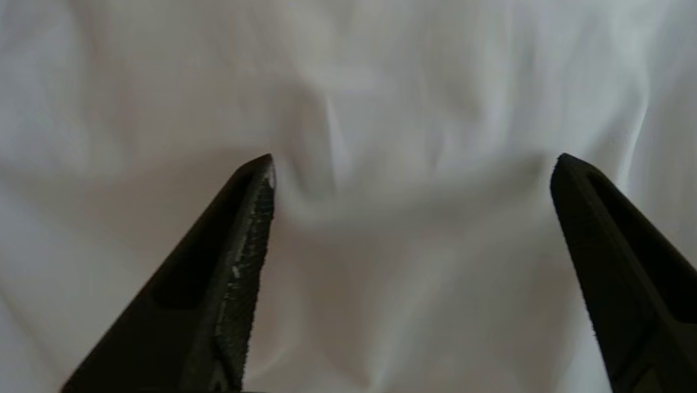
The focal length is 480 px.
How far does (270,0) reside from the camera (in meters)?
0.129

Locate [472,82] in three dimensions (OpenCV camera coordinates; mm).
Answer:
(35, -32, 132)

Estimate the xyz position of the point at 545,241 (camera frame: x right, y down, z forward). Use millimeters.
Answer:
(56, 13, 134)

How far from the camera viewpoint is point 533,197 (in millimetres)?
136

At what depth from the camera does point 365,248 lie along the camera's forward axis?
0.133 metres

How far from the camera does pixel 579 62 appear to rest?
131mm

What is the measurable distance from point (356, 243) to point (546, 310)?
0.057m

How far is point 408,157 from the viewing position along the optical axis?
0.131 m

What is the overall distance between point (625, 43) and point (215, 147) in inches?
4.59

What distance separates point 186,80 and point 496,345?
4.47 inches

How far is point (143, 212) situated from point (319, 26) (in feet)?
0.234

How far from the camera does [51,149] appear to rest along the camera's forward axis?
0.139 metres

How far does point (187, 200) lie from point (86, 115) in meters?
0.037

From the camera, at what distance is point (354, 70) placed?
5.19 inches

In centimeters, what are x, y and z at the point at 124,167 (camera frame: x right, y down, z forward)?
(-6.2, -0.8, 13.7)

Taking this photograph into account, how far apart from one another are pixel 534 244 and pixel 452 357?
0.131ft

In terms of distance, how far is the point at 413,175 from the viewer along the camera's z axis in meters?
0.131

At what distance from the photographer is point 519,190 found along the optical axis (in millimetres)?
136
